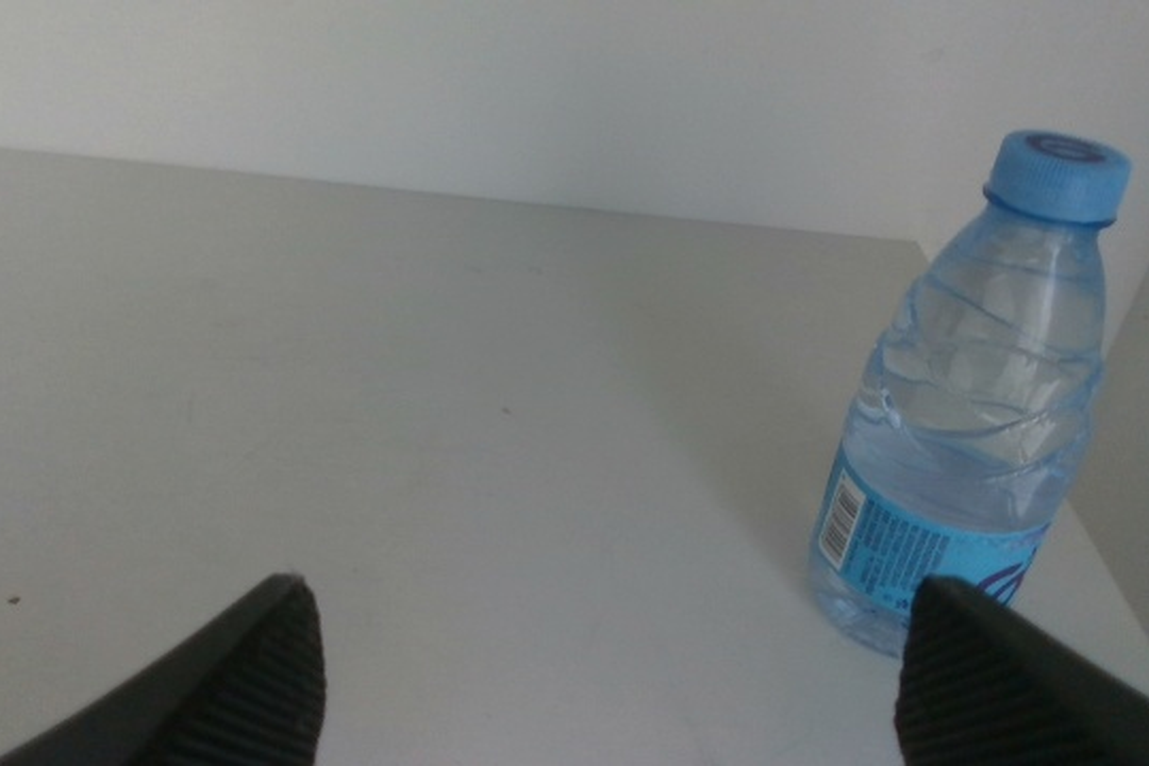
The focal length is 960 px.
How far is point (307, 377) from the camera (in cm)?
41.3
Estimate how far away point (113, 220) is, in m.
0.511
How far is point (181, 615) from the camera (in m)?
0.302
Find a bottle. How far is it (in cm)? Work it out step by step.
Pixel: (964, 437)
Edge pixels: (882, 652), (1077, 139)
Span in pixels = √((1077 - 882)² + (652 - 139)²) = 549 px
True span ≈ 16.5 cm
Distance from the camera = focal length × true span / span in pixels = 960 × 16.5 / 549 = 28.9 cm
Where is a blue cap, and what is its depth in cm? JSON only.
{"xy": [1060, 173], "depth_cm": 23.2}
